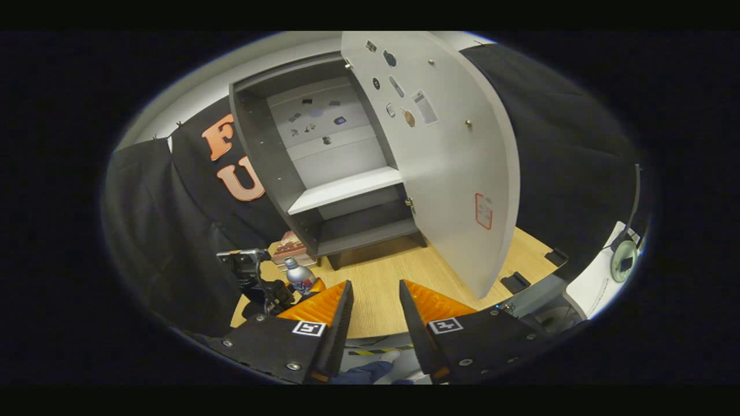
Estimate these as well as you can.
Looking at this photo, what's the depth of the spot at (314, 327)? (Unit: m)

0.066m.

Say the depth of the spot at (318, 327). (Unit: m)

0.067m.

